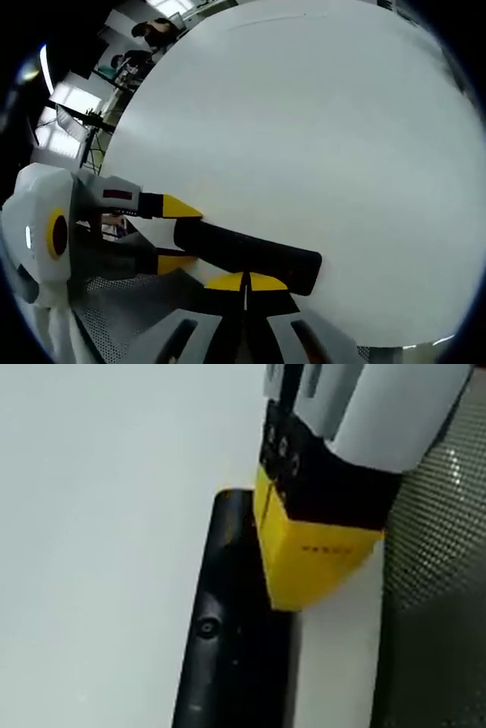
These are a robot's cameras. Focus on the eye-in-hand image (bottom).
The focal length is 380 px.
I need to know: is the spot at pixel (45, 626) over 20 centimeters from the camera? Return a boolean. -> false
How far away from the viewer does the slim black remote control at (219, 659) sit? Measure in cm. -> 13.4 centimeters
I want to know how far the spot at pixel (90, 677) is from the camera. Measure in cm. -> 13.6 centimeters
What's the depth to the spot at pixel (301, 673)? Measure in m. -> 0.141 meters
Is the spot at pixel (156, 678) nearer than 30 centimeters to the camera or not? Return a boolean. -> true
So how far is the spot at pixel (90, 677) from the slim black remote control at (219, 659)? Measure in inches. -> 2.1 inches
